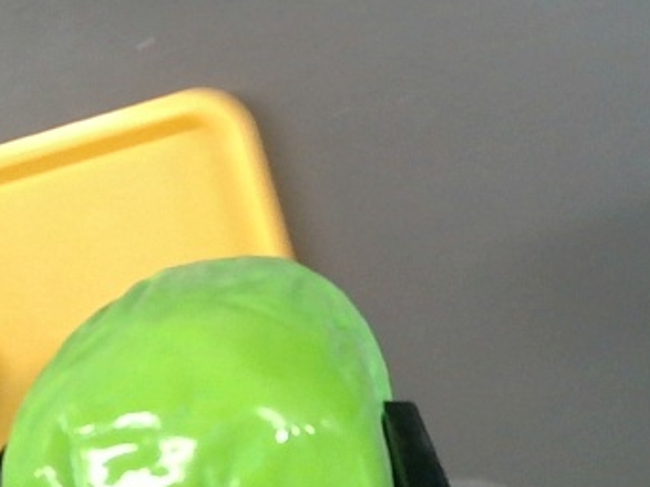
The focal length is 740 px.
the tape measure near [341, 149] to the spot at [525, 355] straight line (inches): Not visible
depth at the spot at [451, 252] (inches): 19
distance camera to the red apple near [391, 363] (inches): Red apple not found
